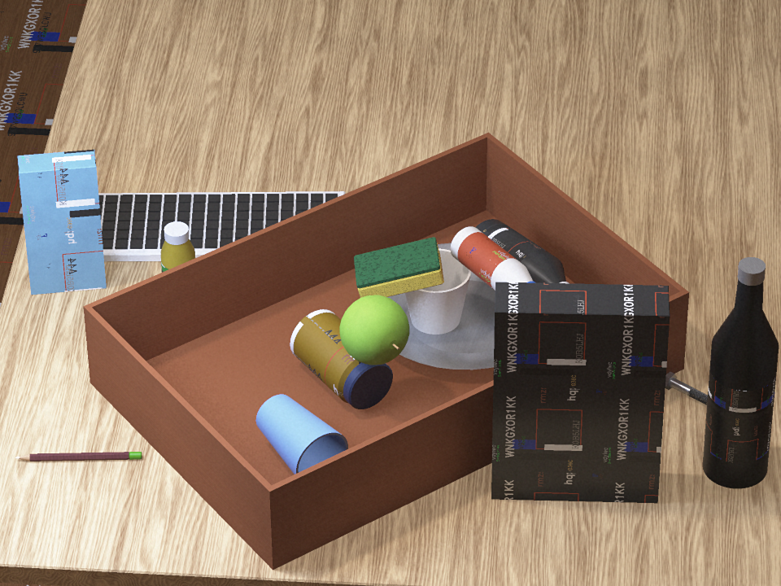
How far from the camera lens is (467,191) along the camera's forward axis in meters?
3.966

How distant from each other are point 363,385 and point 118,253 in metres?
0.434

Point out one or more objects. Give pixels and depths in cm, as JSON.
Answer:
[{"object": "box", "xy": [62, 221], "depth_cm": 381.6}, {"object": "jar", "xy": [337, 363], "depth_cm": 367.7}]

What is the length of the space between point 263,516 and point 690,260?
0.759 meters

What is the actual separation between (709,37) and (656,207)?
0.403 m

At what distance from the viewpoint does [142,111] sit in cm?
418.9

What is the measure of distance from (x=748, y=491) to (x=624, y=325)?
12.15 inches

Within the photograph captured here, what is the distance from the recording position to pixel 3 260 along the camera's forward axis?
5004 millimetres

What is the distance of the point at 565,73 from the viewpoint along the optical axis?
4.251 metres

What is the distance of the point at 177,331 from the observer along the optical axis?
12.409 ft

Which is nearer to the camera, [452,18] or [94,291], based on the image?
[94,291]

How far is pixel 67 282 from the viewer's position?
3.877 meters

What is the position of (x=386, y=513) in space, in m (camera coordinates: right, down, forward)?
(-0.005, 0.254, 3.563)

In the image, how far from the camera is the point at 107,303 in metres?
3.686

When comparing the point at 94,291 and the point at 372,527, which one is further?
the point at 94,291

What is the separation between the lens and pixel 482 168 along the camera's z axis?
3960 millimetres

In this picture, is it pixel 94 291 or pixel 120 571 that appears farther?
pixel 94 291

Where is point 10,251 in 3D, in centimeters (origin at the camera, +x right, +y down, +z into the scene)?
(-61.8, -6.8, 502.4)
